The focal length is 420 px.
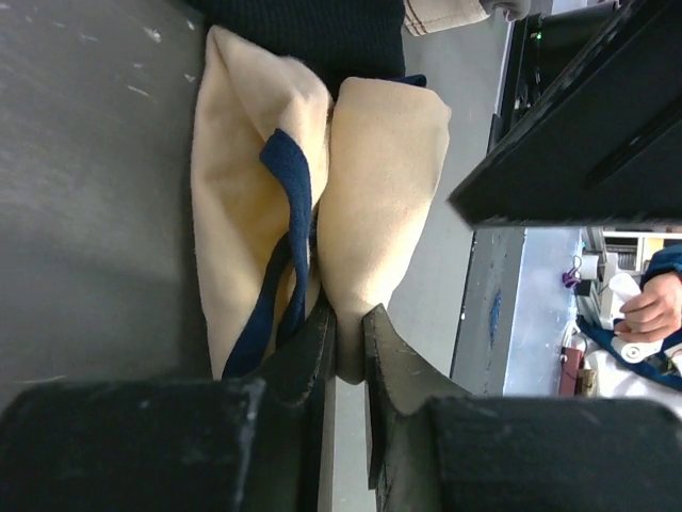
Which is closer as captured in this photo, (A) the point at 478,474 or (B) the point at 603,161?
(A) the point at 478,474

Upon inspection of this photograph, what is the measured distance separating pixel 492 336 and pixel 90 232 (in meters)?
0.299

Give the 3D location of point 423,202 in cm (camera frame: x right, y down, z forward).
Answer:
(2.3, -1.6, 12.5)

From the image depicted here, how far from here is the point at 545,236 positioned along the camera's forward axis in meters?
0.464

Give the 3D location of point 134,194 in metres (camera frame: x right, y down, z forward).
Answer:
(-0.048, -0.014, 0.094)

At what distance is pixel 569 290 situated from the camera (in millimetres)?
648

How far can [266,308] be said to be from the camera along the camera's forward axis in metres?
0.107

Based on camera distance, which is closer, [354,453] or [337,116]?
[337,116]

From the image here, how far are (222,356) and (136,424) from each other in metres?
0.076

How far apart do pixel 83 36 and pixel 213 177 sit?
38 mm

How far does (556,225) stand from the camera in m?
0.110

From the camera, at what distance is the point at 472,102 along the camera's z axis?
0.270 metres

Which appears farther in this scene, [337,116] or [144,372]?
[337,116]

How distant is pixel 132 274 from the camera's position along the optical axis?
0.095 meters

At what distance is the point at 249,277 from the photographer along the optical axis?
105 mm

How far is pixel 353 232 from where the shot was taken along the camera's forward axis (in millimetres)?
117

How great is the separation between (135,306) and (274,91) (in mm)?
61

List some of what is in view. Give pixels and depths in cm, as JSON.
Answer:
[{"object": "underwear", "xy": [373, 181], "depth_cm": 11.7}]
